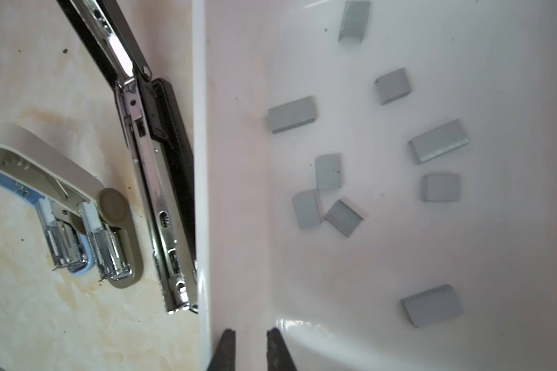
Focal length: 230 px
### How far are the staple block located at (433,306) and the white tray located at (491,58) from each other? Tell me briefly.
I get 12.0 centimetres.

### How wide is the staple block located at (433,306), for grasping purposes? Tell me briefly.
Maybe 1.6 centimetres.

### Depth reading at the staple block located at (433,306)? Tell me briefly.
Close to 12.2 centimetres.

